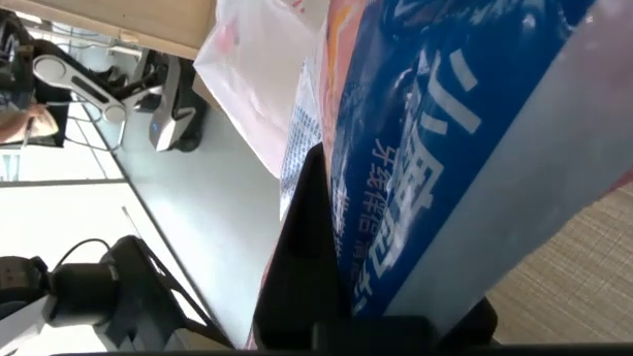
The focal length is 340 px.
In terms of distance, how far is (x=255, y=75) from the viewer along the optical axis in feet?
0.613

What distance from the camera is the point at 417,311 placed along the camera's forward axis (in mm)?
64

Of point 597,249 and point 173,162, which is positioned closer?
point 597,249

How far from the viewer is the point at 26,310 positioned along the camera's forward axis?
39.0 cm

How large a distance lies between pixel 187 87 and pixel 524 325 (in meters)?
1.861

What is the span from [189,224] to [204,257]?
249 mm

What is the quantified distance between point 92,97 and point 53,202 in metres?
1.284

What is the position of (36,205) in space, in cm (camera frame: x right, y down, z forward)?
(-195.3, 19.5, 235.7)

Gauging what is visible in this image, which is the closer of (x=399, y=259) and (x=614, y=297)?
(x=399, y=259)

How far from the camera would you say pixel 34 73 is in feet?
4.564

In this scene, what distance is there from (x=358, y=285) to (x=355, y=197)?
0.020 meters

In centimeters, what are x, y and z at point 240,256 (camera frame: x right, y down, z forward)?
(-39.5, 40.8, 176.2)

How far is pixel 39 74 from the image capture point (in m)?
1.416

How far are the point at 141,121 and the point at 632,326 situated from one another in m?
2.847

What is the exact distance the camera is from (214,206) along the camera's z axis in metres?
1.920

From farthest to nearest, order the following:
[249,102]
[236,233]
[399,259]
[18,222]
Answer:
[18,222] → [236,233] → [249,102] → [399,259]

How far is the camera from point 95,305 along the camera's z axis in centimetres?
45.7

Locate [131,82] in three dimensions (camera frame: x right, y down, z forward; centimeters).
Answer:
(-106.7, -55.6, 194.5)

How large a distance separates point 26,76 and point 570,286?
67.57 inches

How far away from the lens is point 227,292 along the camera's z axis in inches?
72.10

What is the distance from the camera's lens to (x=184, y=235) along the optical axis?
83.51 inches

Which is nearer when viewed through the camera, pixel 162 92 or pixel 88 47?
pixel 162 92

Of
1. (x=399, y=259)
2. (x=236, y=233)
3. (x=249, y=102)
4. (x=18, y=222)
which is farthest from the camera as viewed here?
(x=18, y=222)
